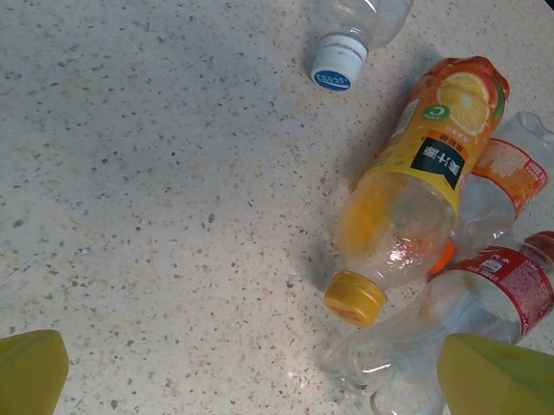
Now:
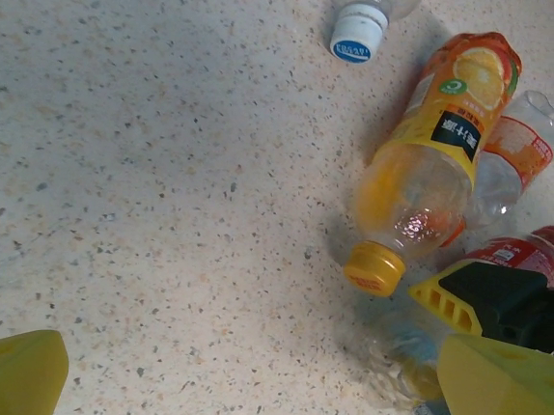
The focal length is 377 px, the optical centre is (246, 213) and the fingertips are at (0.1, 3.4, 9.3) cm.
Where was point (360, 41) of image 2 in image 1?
[339, 71]
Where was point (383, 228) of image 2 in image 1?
[363, 258]
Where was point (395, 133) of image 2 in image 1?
[378, 160]
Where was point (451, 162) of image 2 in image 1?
[431, 190]
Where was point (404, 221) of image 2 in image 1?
[384, 250]
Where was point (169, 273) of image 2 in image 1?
[145, 305]
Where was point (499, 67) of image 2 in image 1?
[484, 91]
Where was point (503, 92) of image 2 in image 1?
[488, 116]
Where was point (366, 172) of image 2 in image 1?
[350, 199]
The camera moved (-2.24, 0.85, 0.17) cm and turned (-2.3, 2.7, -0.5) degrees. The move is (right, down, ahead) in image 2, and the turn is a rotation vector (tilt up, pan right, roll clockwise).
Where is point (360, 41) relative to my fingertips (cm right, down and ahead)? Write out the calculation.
In image 1: (339, 71)
Lens distortion: small
With the camera's turn undone = (339, 71) rotated by (2.3, -2.7, 0.5) degrees = (323, 56)
Parallax in x = 323 - 360 = -37 px
Pixels from centre = 323 - 246 = 77 px
Depth = (focal length * move right - pixels from centre * move ahead) / parallax = (377 * (-2.24) - 77 * 0.17) / (-37) = (-844.48 - 13.09) / (-37) = -857.57 / (-37) = 23.2 cm
Right of the camera = (x - centre x) * depth / focal length = (360 - 246) * 23.2 / 377 = 7.0 cm
Down from the camera = (y - centre y) * depth / focal length = (41 - 213) * 23.2 / 377 = -10.6 cm
From the fingertips = (right, down, depth) - fingertips = (7.0, -10.6, 23.2) - (0.1, 3.4, 9.3) = (6.9, -14.0, 13.9) cm
Between the fingers? no
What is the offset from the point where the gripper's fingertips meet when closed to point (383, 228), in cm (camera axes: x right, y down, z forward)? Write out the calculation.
In image 1: (363, 258)
Lens distortion: small
With the camera's turn undone = (363, 258) rotated by (2.3, -2.7, 0.5) degrees = (343, 243)
Parallax in x = 343 - 383 = -40 px
Pixels from centre = 343 - 246 = 97 px
Depth = (focal length * move right - pixels from centre * move ahead) / parallax = (377 * (-2.24) - 97 * 0.17) / (-40) = (-844.48 - 16.49) / (-40) = -860.97 / (-40) = 21.5 cm
Right of the camera = (x - centre x) * depth / focal length = (383 - 246) * 21.5 / 377 = 7.8 cm
Down from the camera = (y - centre y) * depth / focal length = (228 - 213) * 21.5 / 377 = 0.9 cm
From the fingertips = (right, down, depth) - fingertips = (7.8, 0.9, 21.5) - (0.1, 3.4, 9.3) = (7.7, -2.5, 12.2) cm
Between the fingers? no
